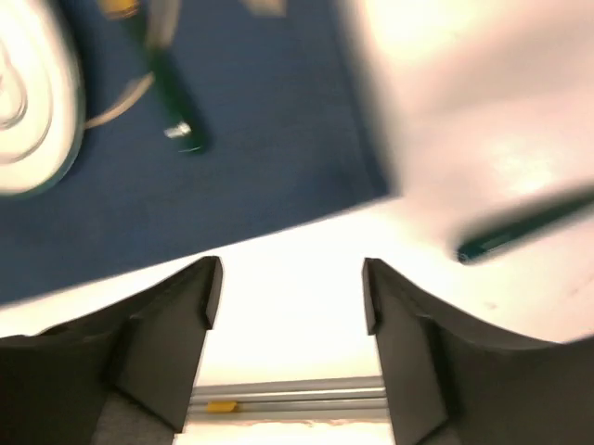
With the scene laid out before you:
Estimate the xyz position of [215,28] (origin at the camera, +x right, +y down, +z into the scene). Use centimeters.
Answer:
(-4.8, -10.3, 19.3)

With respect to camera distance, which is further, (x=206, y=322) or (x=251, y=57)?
(x=251, y=57)

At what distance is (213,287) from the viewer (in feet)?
0.484

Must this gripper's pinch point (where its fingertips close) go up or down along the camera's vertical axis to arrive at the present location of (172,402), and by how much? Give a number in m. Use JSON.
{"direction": "down", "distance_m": 0.033}

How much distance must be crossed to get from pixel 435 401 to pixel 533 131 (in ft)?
0.562

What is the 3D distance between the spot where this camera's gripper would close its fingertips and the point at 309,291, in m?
0.125

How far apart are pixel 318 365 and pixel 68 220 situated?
0.756 feet

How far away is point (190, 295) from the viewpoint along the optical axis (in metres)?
0.118

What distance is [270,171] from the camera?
22.0cm

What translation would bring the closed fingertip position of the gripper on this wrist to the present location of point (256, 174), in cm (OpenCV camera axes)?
(-2.4, -4.7, 7.5)

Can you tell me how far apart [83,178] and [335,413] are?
286mm

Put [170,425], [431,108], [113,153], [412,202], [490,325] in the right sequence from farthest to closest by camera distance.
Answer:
[113,153]
[412,202]
[431,108]
[170,425]
[490,325]

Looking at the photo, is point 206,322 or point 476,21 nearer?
point 206,322

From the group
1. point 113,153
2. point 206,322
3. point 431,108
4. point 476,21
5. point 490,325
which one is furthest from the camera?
point 113,153

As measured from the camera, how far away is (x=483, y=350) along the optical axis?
0.188ft

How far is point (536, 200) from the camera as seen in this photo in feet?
0.674

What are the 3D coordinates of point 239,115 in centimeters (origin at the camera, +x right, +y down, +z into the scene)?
(-3.8, -6.1, 21.1)

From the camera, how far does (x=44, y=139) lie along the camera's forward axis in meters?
0.246

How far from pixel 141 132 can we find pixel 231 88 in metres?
0.070

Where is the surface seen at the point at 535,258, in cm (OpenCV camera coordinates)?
(14.2, 2.4, 22.2)

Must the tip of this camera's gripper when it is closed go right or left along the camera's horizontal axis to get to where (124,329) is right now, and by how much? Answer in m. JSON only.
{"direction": "left", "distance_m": 0.033}

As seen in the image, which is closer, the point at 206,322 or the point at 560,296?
the point at 206,322

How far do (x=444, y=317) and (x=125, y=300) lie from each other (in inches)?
3.23

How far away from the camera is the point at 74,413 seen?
63 millimetres

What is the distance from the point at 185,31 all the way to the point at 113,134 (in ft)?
0.280

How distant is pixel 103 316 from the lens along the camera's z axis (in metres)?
0.086

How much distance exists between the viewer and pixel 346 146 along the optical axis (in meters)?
0.199
